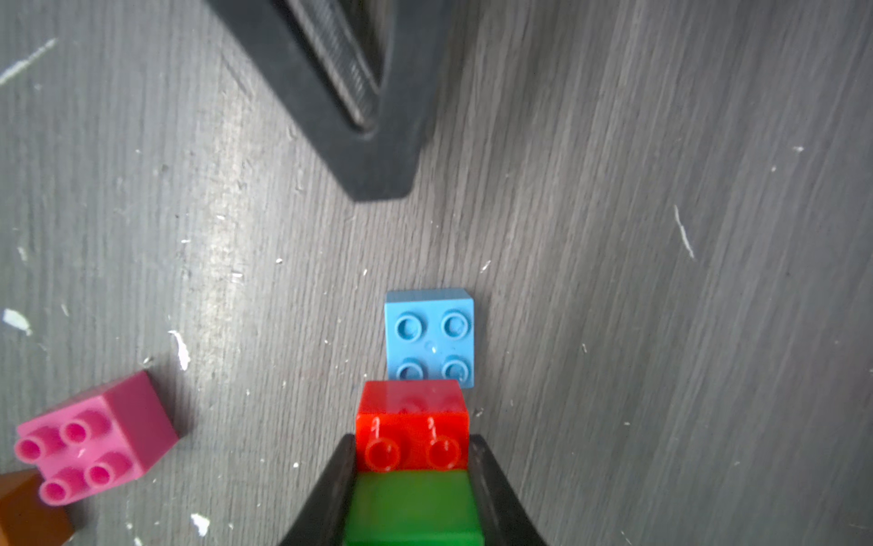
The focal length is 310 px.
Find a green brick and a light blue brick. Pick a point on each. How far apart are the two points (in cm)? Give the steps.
Green brick: at (413, 506), depth ≈ 7.4 cm
Light blue brick: at (429, 335), depth ≈ 10.8 cm
Difference across the image ≈ 3.3 cm
Depth difference = 10.8 − 7.4 = 3.4 cm
Total distance = √(difference across the image² + depth difference²) = √(3.3² + 3.4²) = 4.7 cm
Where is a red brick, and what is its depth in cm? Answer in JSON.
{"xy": [412, 401], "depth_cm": 8.9}
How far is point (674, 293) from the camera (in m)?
0.13
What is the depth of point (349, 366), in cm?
12.8
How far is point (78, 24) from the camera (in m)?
0.10
